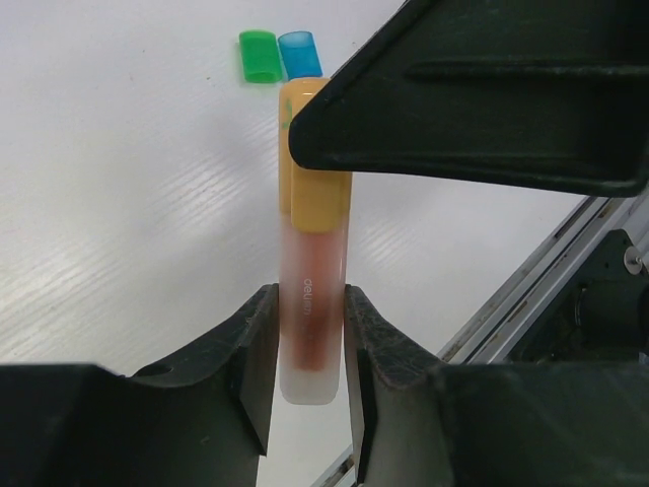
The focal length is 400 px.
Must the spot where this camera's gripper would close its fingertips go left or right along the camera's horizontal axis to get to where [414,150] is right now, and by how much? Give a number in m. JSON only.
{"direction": "right", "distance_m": 0.027}

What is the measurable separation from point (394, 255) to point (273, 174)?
0.111m

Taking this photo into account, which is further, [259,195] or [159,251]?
[259,195]

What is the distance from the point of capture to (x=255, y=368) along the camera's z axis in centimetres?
9.3

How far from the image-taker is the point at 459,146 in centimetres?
9.3

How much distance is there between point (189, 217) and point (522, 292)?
296 mm

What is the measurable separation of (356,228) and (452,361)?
0.449ft

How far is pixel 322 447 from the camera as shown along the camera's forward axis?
272 mm

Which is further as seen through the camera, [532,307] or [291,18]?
[532,307]

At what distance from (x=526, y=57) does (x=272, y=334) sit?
97mm

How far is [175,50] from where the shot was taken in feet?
0.835

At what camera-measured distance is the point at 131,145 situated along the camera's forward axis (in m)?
0.240

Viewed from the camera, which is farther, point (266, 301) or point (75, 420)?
point (266, 301)

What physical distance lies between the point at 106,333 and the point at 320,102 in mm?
197

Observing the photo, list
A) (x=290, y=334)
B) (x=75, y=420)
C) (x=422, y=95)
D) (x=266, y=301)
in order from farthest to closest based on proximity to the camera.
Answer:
(x=290, y=334)
(x=266, y=301)
(x=422, y=95)
(x=75, y=420)

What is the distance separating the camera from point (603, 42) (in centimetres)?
7.9

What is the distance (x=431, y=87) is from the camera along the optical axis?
9.2 centimetres

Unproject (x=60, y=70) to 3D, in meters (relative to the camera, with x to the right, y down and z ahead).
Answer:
(-0.155, -0.104, 0.228)

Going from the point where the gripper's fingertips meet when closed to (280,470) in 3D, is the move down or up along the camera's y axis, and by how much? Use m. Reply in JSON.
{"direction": "down", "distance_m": 0.129}

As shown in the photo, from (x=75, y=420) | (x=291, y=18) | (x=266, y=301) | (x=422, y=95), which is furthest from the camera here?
(x=291, y=18)

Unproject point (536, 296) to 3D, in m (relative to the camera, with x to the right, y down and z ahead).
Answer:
(0.194, 0.044, 0.364)

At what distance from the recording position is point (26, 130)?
0.720 feet

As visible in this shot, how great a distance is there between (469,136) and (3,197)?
24.1 centimetres

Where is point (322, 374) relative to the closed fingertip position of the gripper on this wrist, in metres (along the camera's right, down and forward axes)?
(0.004, 0.032, 0.002)

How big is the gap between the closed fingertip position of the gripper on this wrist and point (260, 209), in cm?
13.3

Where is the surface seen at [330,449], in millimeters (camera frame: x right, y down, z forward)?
(2, 139, 274)

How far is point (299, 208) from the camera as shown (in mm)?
124
